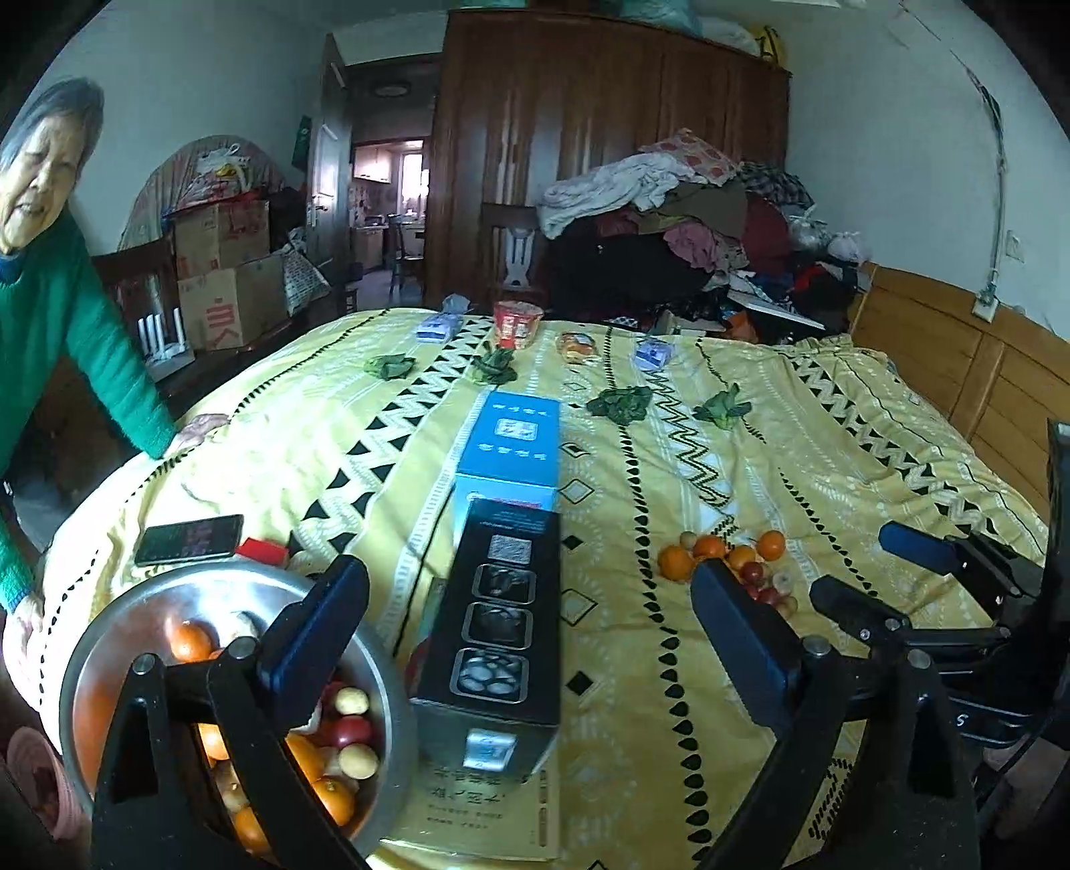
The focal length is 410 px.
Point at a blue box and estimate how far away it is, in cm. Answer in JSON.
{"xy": [512, 449], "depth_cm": 36.8}
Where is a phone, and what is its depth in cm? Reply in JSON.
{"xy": [190, 539], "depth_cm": 36.8}
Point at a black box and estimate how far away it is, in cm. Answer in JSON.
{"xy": [502, 636], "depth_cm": 21.5}
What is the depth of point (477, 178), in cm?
179.4
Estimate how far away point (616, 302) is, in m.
1.55
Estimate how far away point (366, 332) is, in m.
1.09
